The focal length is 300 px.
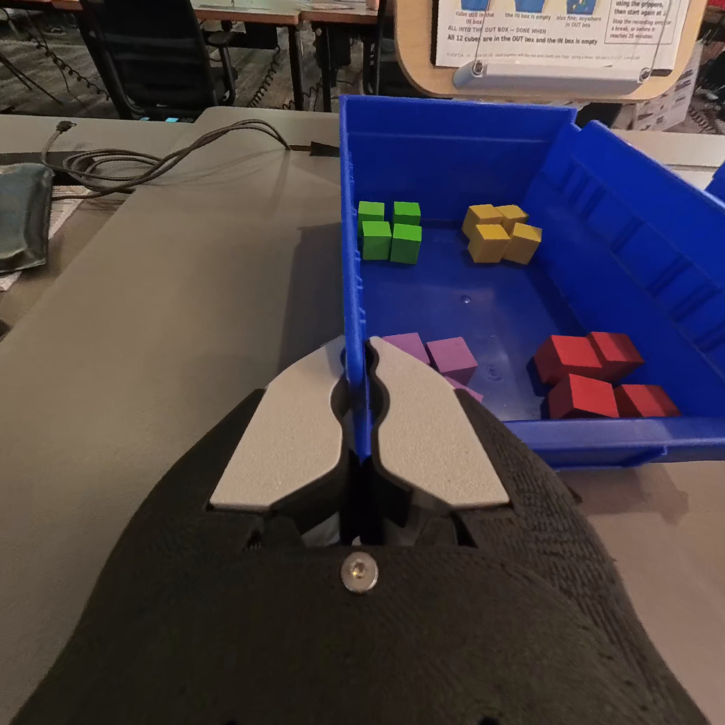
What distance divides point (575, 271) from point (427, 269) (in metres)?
0.123

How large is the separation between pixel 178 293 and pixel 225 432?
0.716ft

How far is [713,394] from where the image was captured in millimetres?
165

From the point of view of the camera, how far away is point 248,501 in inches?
2.52

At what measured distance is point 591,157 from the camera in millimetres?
249

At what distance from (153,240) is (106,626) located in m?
0.331

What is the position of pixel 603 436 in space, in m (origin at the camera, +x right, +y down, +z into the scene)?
(0.108, 0.033, 0.137)

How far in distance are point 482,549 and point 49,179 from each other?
0.570 metres

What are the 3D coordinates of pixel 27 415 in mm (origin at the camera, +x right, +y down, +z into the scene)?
(-199, 31, 181)

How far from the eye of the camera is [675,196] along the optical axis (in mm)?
190

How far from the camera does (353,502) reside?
15.8 centimetres

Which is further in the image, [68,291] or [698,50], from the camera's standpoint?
[698,50]

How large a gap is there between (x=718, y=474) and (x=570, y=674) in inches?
9.36

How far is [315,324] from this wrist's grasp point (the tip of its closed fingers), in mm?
103

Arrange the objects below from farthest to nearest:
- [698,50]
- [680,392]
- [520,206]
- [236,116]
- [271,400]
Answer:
1. [698,50]
2. [236,116]
3. [520,206]
4. [680,392]
5. [271,400]

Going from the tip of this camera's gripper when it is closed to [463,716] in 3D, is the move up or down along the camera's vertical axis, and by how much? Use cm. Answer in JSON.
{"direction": "down", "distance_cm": 5.2}

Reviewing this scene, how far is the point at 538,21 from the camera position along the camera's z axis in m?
0.308

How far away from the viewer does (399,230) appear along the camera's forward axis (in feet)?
0.893

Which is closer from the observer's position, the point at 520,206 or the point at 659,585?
the point at 659,585

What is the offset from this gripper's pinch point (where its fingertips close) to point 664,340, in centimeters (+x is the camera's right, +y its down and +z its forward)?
(19.0, -0.4, 4.7)

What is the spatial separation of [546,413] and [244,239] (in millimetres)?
301

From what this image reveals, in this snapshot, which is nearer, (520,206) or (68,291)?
(68,291)

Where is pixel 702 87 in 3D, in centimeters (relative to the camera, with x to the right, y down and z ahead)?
(374.3, -303.2, 334.8)

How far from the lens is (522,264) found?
0.296 meters

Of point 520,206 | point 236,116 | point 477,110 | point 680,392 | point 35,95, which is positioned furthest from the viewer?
point 35,95

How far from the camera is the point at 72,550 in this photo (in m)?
0.143

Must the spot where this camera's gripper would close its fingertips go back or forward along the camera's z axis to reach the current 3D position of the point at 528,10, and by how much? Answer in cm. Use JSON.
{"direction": "forward", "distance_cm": 16.0}
